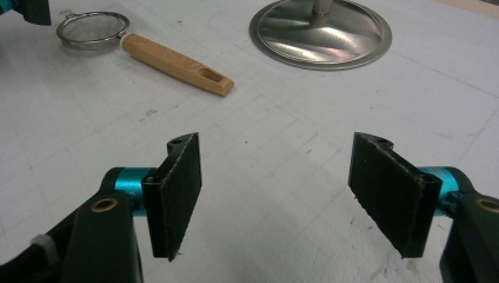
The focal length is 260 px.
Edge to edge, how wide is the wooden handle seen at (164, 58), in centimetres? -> 2.0 cm
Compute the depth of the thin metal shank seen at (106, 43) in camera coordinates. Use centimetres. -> 25.9 cm
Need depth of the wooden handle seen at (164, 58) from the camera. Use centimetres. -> 22.4 cm
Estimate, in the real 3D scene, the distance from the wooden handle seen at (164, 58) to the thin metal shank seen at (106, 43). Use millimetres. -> 84 mm
